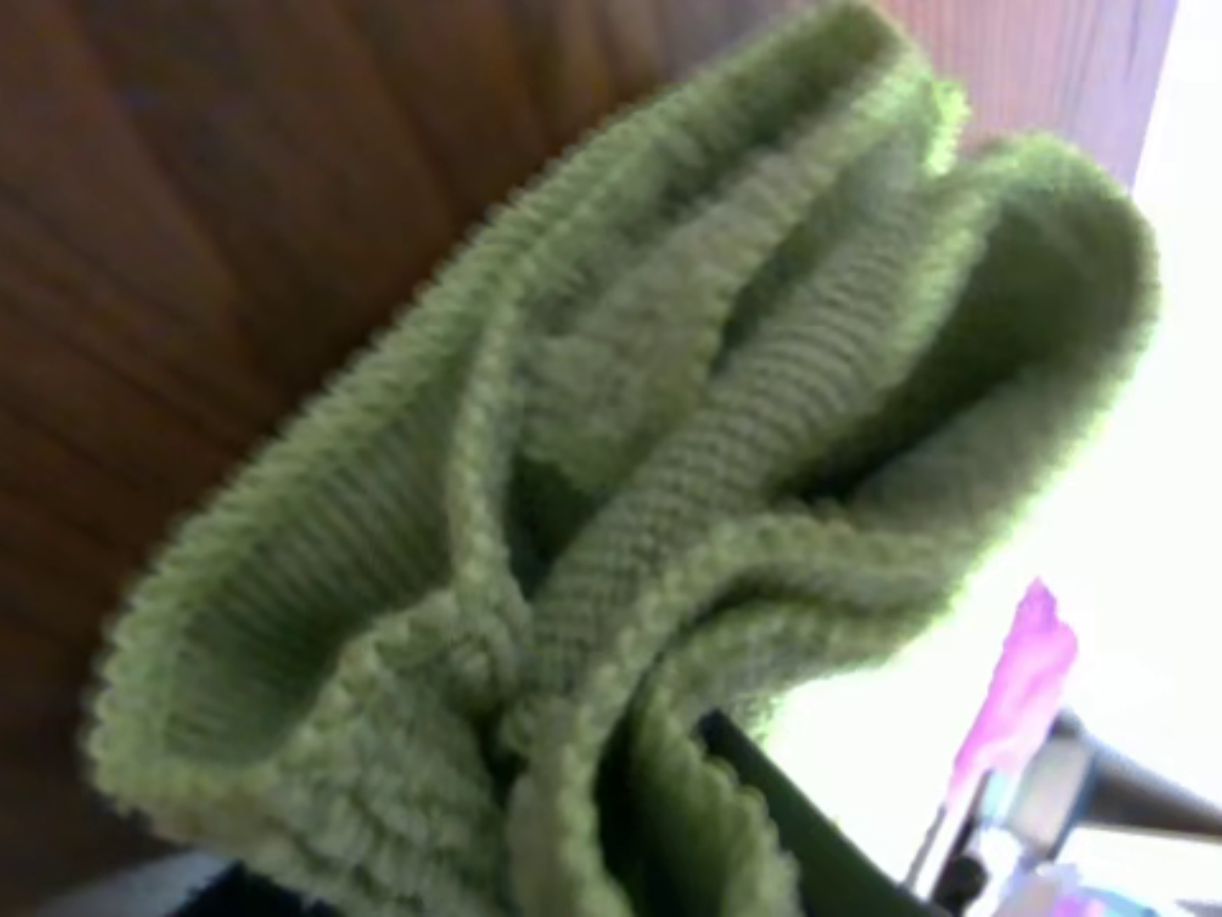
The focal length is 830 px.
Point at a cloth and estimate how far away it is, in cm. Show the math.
Position in the image: (724, 398)
Edges: (379, 338), (889, 651)
Size in the image = sqrt((889 - 379)**2 + (651 - 338)**2) = 598 px
Actual size ~ 5.5 cm
Distance from the camera = focal length * actual size / size in the image = 830 * 5.5 / 598 = 7.6 cm
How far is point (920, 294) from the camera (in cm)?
7.7
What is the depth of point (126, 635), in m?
0.061
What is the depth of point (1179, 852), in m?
1.140
